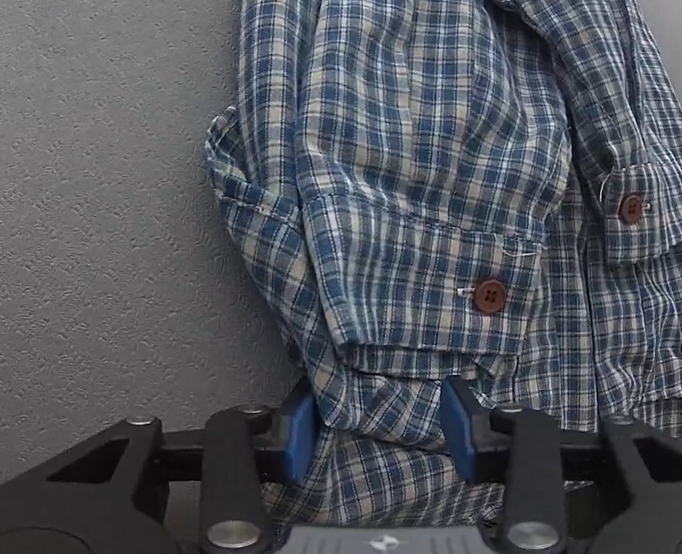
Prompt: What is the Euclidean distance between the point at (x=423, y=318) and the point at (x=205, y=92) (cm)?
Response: 10.8

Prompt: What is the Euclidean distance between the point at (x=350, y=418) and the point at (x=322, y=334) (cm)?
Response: 2.8

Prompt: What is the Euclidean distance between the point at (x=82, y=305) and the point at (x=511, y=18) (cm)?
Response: 22.0

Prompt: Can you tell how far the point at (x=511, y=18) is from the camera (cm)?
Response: 21.4

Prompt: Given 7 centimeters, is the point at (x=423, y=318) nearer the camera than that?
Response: No

